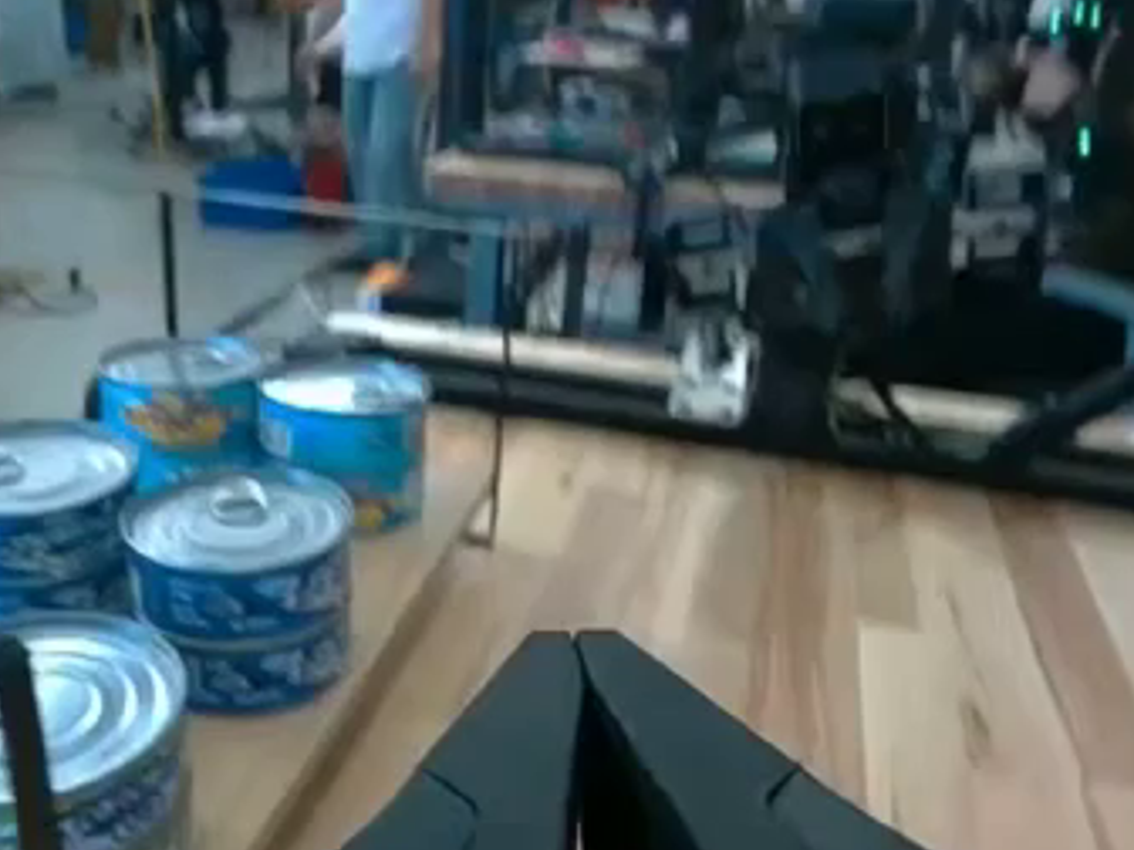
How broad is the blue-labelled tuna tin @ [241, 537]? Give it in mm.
75 mm wide.
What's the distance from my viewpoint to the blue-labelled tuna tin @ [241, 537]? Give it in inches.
The blue-labelled tuna tin @ [241, 537] sits about 15.7 in away.
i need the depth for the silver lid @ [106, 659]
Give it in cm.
Depth: 32.4 cm.
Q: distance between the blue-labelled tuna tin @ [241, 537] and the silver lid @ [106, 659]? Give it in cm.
They're about 8.6 cm apart.
